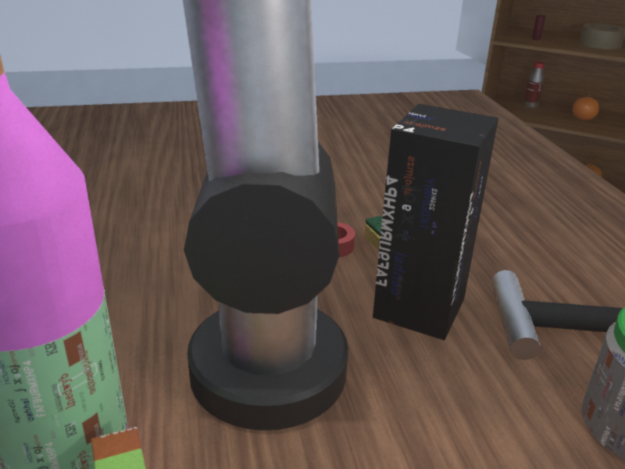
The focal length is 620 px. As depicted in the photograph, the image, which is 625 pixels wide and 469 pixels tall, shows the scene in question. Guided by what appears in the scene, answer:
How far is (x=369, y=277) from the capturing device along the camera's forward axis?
0.687m

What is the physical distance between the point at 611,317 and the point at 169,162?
633 mm

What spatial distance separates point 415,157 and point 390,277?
12.7 centimetres

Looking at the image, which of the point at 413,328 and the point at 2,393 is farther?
the point at 413,328

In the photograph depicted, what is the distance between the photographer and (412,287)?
0.585 meters

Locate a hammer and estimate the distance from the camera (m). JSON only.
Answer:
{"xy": [541, 316], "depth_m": 0.604}

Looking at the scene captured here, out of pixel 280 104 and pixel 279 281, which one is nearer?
pixel 280 104

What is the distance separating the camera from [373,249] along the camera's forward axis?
2.416 feet

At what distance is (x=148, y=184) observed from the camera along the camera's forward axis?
34.18 inches

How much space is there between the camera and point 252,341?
0.483 m

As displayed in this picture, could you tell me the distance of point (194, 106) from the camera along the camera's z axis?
114.8 cm

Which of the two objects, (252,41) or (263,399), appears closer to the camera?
(252,41)

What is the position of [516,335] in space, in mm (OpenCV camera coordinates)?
(187, 93, 572)

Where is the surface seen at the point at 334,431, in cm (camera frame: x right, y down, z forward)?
(1.8, 15.7, 49.8)

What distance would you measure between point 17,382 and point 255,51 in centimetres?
23.5

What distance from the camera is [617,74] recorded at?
1.924m

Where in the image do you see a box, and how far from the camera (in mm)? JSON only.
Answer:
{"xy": [431, 216], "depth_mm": 542}

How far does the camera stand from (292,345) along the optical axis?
0.493 metres

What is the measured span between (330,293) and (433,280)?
129 mm
